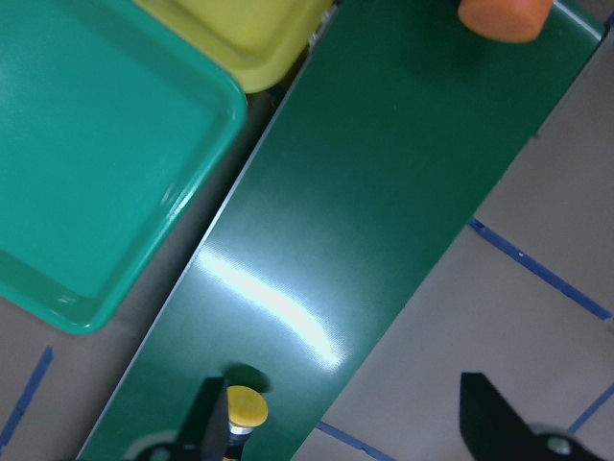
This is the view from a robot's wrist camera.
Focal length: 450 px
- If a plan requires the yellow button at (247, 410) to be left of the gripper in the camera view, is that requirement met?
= yes
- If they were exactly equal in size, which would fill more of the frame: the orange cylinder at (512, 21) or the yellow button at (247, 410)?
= the orange cylinder
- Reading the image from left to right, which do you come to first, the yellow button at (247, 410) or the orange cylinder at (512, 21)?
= the yellow button
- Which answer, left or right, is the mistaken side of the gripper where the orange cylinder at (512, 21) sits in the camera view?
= left
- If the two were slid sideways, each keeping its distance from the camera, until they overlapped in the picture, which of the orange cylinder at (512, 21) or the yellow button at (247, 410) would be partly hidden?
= the yellow button
